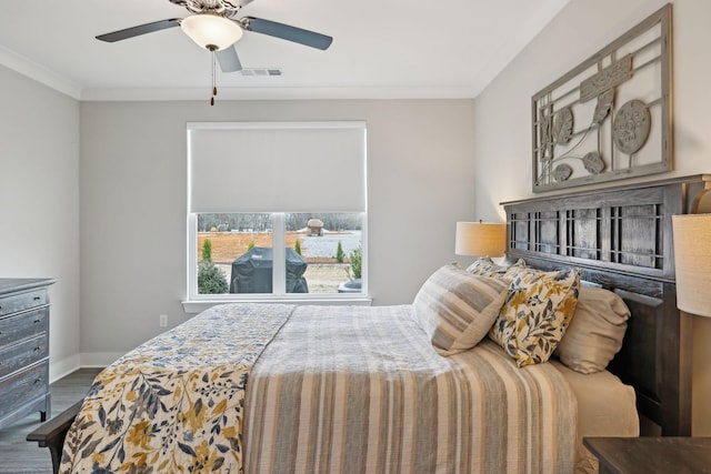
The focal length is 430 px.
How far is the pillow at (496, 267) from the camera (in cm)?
256.1
